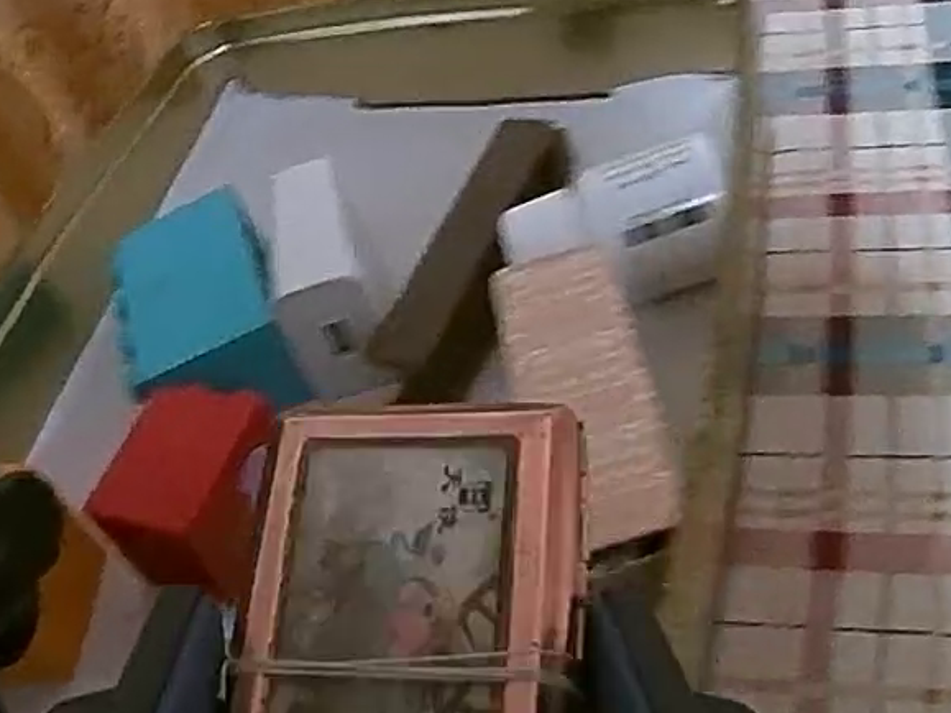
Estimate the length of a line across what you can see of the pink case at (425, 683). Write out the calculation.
Real span ≈ 3.9 cm
Opposite edges: (238, 656), (569, 704)
Span in the image = √((569 - 238)² + (704 - 656)²) = 334 px
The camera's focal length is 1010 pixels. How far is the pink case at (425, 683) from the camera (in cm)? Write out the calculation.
Depth = focal length × real span / span in the image = 1010 × 3.9 / 334 = 11.8 cm
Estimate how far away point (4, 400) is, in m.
0.275
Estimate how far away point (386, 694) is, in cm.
11.0
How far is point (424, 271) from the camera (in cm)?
24.7
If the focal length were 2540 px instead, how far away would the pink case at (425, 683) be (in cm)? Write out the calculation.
Depth = focal length × real span / span in the image = 2540 × 3.9 / 334 = 29.7 cm
